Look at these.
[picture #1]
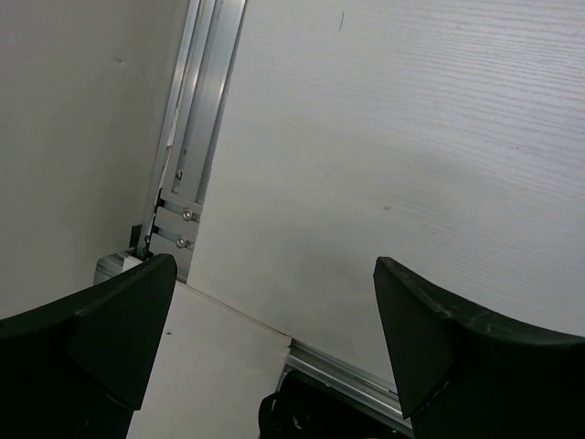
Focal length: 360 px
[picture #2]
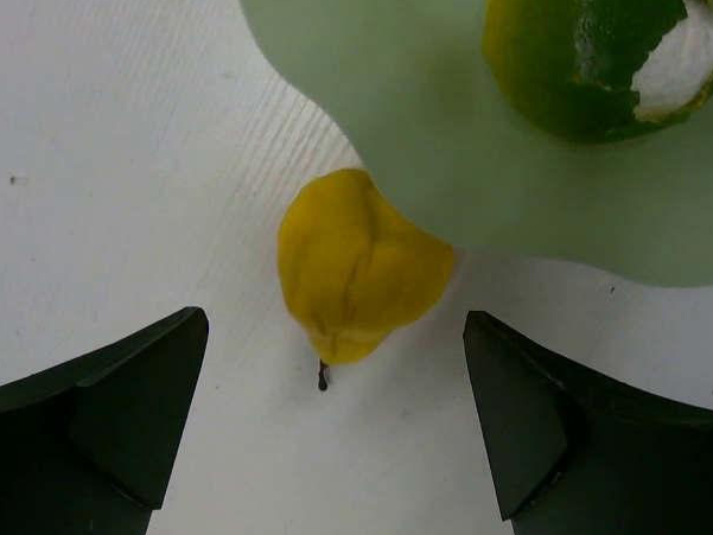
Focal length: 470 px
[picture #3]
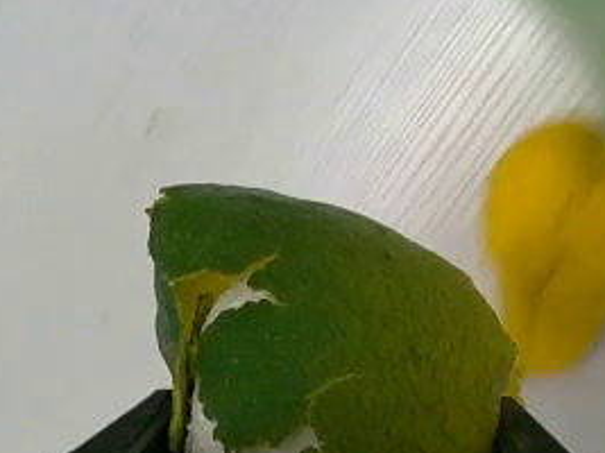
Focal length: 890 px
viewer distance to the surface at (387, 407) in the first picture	290 millimetres
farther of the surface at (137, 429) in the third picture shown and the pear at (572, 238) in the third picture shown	The pear at (572, 238) in the third picture shown
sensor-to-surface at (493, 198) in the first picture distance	241 millimetres
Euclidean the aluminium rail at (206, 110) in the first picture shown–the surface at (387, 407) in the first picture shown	300 millimetres
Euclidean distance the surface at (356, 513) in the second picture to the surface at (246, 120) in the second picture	208 millimetres
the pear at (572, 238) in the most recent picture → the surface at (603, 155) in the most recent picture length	26 millimetres
